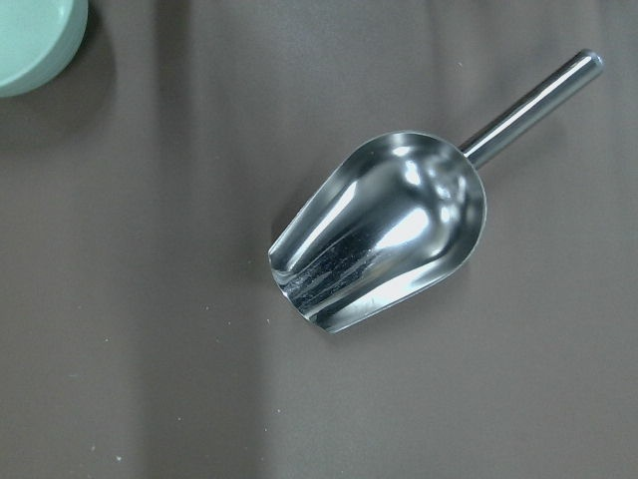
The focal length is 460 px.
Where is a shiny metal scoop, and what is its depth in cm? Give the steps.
Position in the image: (393, 224)
Edge pixels: (299, 311), (531, 91)
Apparent span = sqrt((531 - 299)**2 + (311 - 91)**2) = 320 px
Physical span ~ 20.1 cm
Distance from the camera = focal length * physical span / apparent span = 460 * 20.1 / 320 = 28.9 cm
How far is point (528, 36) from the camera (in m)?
0.324
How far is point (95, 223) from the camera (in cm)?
32.5
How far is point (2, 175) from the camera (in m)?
0.326
